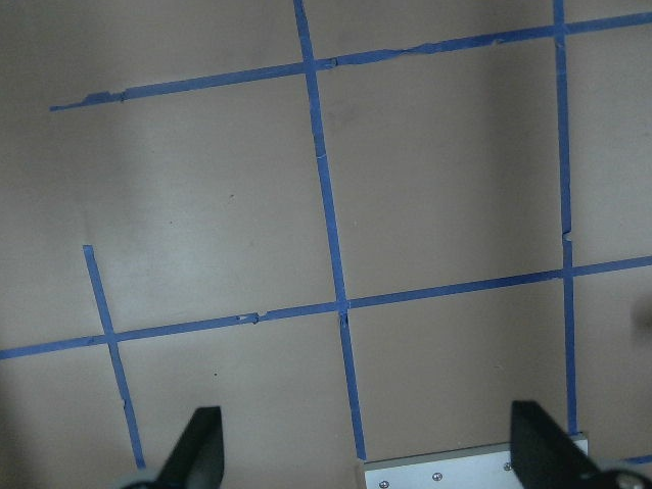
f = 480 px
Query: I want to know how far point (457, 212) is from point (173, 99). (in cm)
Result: 30.0 centimetres
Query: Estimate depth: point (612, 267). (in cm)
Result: 49.7 centimetres
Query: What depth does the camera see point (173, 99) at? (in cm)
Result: 45.4 centimetres
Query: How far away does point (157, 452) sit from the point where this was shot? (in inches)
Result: 21.0 inches
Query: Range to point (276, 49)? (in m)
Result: 0.446 metres
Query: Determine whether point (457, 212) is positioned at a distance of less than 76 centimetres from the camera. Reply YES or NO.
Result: YES
